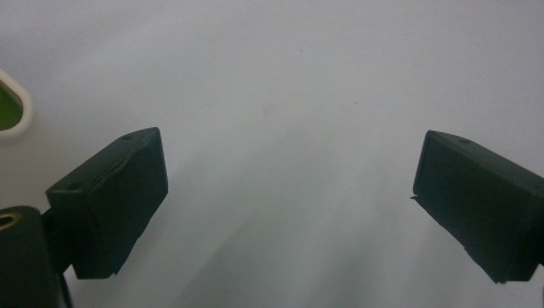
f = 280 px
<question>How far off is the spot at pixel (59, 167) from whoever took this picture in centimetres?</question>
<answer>14.2</answer>
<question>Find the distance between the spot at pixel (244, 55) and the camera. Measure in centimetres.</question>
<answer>19.2</answer>
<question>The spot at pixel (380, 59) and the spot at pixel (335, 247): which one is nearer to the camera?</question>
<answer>spot at pixel (335, 247)</answer>
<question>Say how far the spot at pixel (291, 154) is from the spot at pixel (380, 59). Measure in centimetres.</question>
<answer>9.7</answer>
